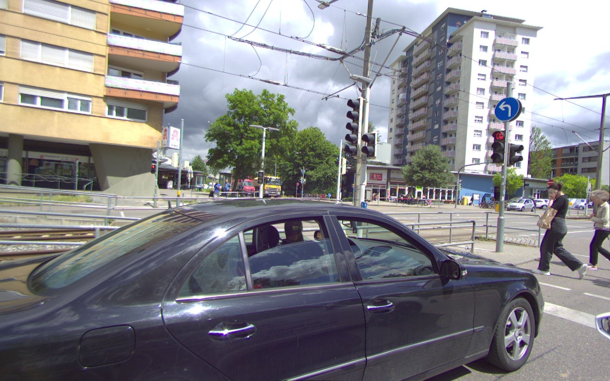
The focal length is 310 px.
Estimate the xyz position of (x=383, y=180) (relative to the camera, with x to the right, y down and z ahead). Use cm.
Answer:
(1435, -229, 5869)

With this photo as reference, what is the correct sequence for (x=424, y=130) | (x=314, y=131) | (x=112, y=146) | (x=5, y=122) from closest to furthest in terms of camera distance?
(x=5, y=122) → (x=112, y=146) → (x=314, y=131) → (x=424, y=130)

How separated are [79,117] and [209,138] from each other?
10.2 metres

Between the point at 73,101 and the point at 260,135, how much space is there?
1413 centimetres

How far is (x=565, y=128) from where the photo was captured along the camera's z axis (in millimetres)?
24792

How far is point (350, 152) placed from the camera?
773 centimetres

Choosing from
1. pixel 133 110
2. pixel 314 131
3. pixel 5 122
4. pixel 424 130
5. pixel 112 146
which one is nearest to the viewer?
pixel 5 122

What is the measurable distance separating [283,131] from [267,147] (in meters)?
2.53

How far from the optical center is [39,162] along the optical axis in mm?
23622

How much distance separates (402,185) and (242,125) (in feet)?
125

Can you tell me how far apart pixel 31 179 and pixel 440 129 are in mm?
69945

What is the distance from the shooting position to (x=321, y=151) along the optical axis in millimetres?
62972

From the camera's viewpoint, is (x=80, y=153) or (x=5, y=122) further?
(x=80, y=153)

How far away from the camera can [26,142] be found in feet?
75.3

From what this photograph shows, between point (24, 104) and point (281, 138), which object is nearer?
point (24, 104)

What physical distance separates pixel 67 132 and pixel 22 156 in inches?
235

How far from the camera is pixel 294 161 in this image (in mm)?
64685

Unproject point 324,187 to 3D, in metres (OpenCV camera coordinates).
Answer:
(3.34, -1.01, 59.95)

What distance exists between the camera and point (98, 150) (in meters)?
22.7

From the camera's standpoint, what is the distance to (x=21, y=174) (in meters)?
22.7

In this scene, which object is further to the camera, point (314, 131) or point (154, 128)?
point (314, 131)

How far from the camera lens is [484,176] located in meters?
60.8

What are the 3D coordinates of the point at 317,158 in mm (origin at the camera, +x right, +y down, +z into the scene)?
(2055, -6525, 61585)
